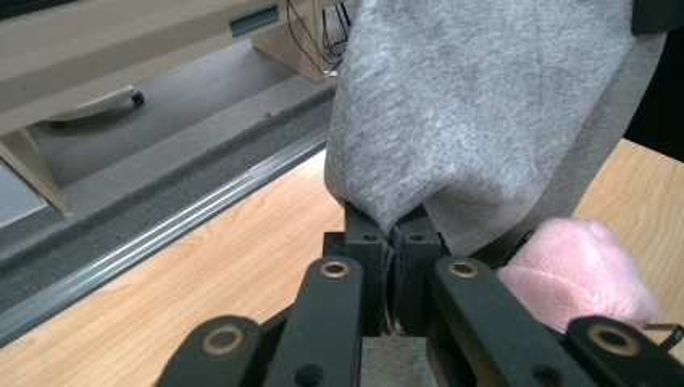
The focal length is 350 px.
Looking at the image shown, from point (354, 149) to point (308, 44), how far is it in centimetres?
164.1

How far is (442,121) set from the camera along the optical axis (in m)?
0.094

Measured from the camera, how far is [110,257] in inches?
41.73

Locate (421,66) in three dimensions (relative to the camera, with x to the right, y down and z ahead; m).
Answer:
(0.021, -0.033, 0.091)

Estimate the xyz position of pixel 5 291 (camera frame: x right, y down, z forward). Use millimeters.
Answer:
(-970, 280, 1002)

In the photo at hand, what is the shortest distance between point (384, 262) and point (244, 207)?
35.4cm

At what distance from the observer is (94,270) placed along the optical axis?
103.5cm

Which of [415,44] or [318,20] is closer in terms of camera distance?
[415,44]

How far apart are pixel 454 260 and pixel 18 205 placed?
55.93 inches

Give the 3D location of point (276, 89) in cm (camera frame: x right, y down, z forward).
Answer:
(-31.1, -49.2, 164.9)

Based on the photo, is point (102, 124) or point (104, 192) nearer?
point (104, 192)

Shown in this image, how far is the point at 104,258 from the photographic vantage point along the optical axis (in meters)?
1.058

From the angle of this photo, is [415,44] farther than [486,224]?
No

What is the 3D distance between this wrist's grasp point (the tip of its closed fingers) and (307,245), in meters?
0.271

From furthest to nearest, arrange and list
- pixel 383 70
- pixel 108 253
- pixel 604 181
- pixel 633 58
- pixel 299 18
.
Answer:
pixel 299 18, pixel 108 253, pixel 604 181, pixel 633 58, pixel 383 70

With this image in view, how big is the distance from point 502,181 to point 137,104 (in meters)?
1.821

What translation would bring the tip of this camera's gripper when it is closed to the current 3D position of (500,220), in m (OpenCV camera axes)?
(0.050, 0.002, 0.017)

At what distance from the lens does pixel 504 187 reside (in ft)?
0.361

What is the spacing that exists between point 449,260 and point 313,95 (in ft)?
5.235

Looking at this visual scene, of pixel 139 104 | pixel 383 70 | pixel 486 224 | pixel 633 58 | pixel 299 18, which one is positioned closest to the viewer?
pixel 383 70

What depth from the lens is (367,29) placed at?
85 millimetres

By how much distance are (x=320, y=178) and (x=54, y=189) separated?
1.198m

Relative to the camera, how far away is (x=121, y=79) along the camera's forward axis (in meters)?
1.110

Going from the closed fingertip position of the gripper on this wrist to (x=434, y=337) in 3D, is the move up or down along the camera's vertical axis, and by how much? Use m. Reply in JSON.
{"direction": "down", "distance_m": 0.023}

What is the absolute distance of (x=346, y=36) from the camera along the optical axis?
1.931 metres

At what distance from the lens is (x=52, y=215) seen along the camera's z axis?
1147 mm

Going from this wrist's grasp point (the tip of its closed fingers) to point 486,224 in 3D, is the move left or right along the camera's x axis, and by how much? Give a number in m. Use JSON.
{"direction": "right", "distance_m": 0.046}
